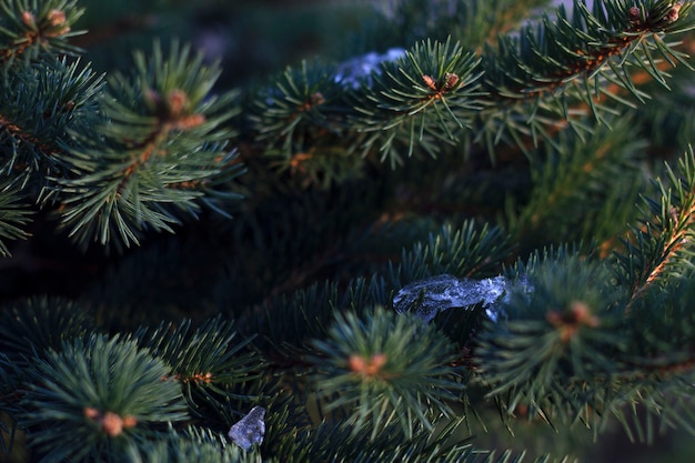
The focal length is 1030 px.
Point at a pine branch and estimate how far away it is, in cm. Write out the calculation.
Pixel: (385, 372)
Edge pixels: (313, 348), (456, 392)
Span in pixels = √((456 − 313)² + (392 − 348)²) = 150 px
True span ≈ 4.2 cm
Distance = focal length × true span ÷ span in pixels = 1030 × 4.2 ÷ 150 = 28.8 cm
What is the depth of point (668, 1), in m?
0.317
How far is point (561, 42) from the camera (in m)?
0.343
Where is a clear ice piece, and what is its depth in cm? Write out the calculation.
Pixel: (450, 295)
Edge pixels: (393, 300), (506, 289)
Span in pixels = √((506 − 393)² + (300 − 289)²) = 114 px
True span ≈ 3.7 cm
Distance = focal length × true span ÷ span in pixels = 1030 × 3.7 ÷ 114 = 33.4 cm
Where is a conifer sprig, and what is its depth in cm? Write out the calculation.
Pixel: (150, 152)
Edge pixels: (81, 243), (212, 68)
Span in pixels = √((212 − 81)² + (243 − 68)²) = 219 px
True span ≈ 6.4 cm
Distance = focal length × true span ÷ span in pixels = 1030 × 6.4 ÷ 219 = 30.1 cm
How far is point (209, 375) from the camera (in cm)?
33.1
